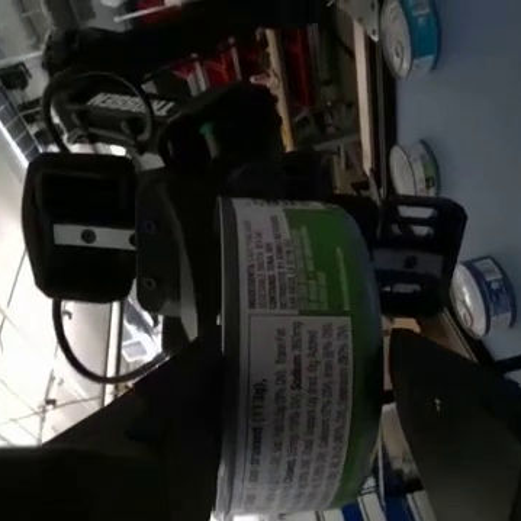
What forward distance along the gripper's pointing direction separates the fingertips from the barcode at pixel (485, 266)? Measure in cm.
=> 36 centimeters ahead.
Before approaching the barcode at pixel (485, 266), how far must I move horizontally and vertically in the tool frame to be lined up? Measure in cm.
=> The sideways and vertical offset from the gripper's axis to the barcode at pixel (485, 266) is 21 centimeters to the right and 11 centimeters down.
